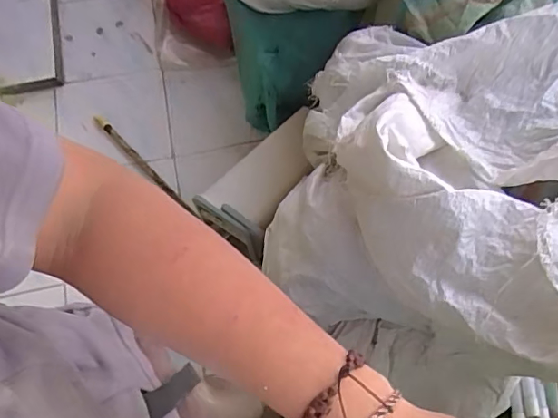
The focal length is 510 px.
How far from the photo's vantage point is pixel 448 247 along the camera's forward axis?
1.923ft

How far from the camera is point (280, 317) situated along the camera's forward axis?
0.933ft

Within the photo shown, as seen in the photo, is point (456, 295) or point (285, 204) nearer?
point (456, 295)

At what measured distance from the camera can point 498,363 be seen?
674 mm

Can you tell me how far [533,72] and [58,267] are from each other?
0.75 m

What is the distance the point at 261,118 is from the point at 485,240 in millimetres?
894

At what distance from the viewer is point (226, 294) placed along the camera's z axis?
28.3 centimetres

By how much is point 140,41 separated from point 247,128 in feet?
1.66

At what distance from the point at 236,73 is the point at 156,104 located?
278 millimetres

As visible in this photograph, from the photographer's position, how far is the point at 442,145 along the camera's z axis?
74.1 cm

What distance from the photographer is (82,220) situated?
0.29 metres

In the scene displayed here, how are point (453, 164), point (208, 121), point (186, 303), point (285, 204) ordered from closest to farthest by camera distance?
point (186, 303) → point (453, 164) → point (285, 204) → point (208, 121)

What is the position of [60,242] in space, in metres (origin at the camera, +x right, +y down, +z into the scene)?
(-0.113, 0.019, 0.284)

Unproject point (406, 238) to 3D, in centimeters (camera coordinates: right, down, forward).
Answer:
(16.1, 3.8, 62.6)

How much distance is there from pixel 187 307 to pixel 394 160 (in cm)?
38.3

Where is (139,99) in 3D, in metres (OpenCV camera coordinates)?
(-0.404, -0.319, 1.603)

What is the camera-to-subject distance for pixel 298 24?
1.38 meters

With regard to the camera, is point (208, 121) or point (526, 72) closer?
point (526, 72)

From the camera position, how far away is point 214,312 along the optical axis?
27.7 centimetres

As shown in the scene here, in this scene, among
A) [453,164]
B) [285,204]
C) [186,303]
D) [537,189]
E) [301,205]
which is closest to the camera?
[186,303]

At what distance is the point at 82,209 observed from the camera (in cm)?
29.1

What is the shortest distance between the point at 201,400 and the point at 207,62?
3.986 ft

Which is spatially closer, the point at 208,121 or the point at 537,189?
the point at 537,189
